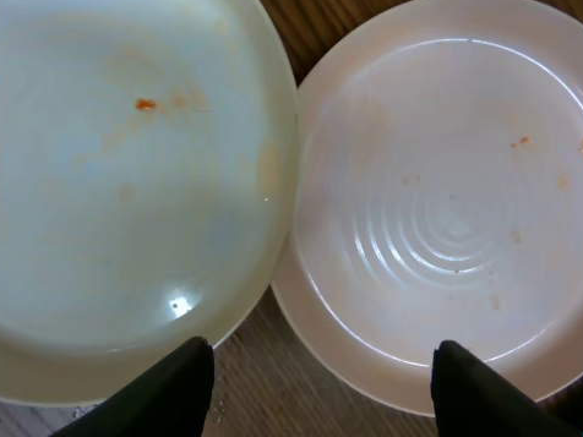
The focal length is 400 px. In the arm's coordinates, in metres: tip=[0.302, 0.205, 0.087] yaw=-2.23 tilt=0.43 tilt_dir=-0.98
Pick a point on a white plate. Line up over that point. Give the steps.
White plate: pixel (469, 206)
Going straight down, the gripper lands at: (293, 282)
Error right in the image ≈ 0.087 m
Error up in the image ≈ 0.036 m
Image right, in the arm's axes = (cos(yaw), sin(yaw)) = (cos(-2.23), sin(-2.23)) = (-0.612, -0.790)
Image up, in the arm's axes = (-sin(yaw), cos(yaw)) = (0.790, -0.612)
Move = error right · image right + error up · image up = 0.087 · (-0.612, -0.790) + 0.036 · (0.790, -0.612) = (-0.025, -0.091) m
Goal = tip + move = (0.302, 0.205) + (-0.025, -0.091) = (0.277, 0.114) m
Distance to move = √((-0.025)² + (-0.091)²) = 0.094 m
Lined up already (within 0.02 m)? 0.094 ≥ 0.02, so no
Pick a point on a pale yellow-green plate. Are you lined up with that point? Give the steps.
Pale yellow-green plate: pixel (90, 169)
Going straight down, the gripper lands at: (293, 282)
Error right in the image ≈ -0.089 m
Error up in the image ≈ 0.050 m
Image right, in the arm's axes = (cos(yaw), sin(yaw)) = (cos(-2.23), sin(-2.23)) = (-0.612, -0.790)
Image up, in the arm's axes = (-sin(yaw), cos(yaw)) = (0.790, -0.612)
Move = error right · image right + error up · image up = -0.089 · (-0.612, -0.790) + 0.050 · (0.790, -0.612) = (0.094, 0.040) m
Goal = tip + move = (0.302, 0.205) + (0.094, 0.040) = (0.396, 0.245) m
Distance to move = √(0.094² + 0.040²) = 0.102 m
Lined up (within 0.02 m)? 0.102 ≥ 0.02, so no
